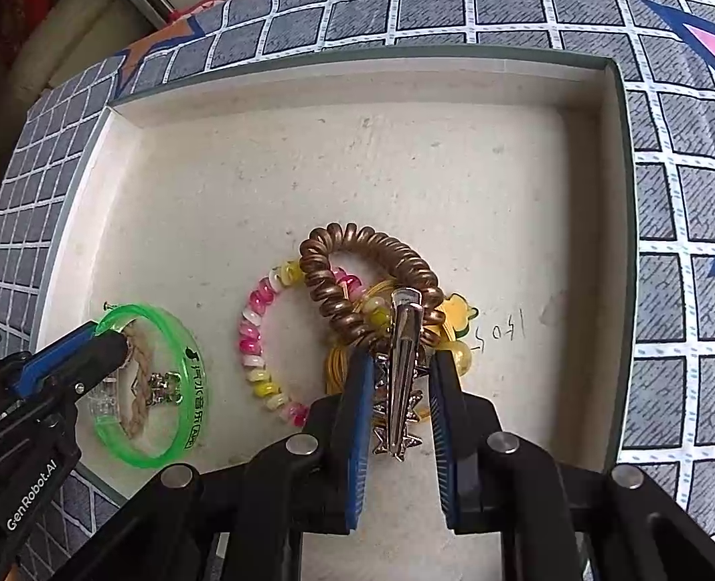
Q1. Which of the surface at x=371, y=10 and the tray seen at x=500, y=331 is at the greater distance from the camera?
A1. the surface at x=371, y=10

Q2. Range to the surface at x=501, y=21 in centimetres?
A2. approximately 16.7 centimetres

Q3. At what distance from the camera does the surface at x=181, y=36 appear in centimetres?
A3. approximately 25.3 centimetres

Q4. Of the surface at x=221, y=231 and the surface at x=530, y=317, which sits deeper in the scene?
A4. the surface at x=221, y=231

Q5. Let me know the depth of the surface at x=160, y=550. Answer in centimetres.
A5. approximately 5.1 centimetres

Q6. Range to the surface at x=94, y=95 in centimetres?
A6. approximately 29.3 centimetres

